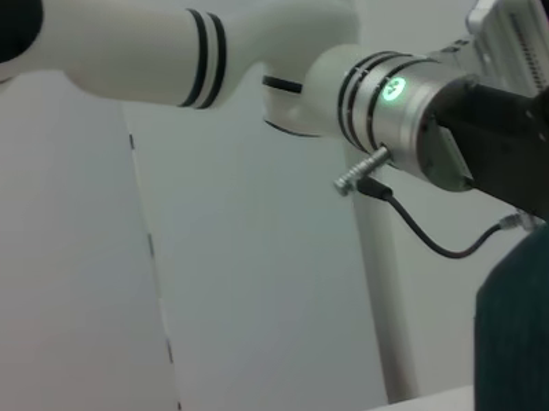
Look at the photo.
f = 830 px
What's the camera depth reading for point 0,358, in m? No need to be exact. Just the number. 1.5
Tell me by how much point 77,139 is farther from the camera than point 161,90. In m, please. No need to be exact. Just the number. 1.0
Which sits closer to the camera, point 467,113 or point 273,224, in this frame? point 467,113
What's the distance between point 467,113 and point 273,224, in m? No need to be exact. Just the number. 1.1
Tell me how far into the scene point 178,113 sits, measured from the camera. In m, please. No need to be exact. Just the number. 1.4
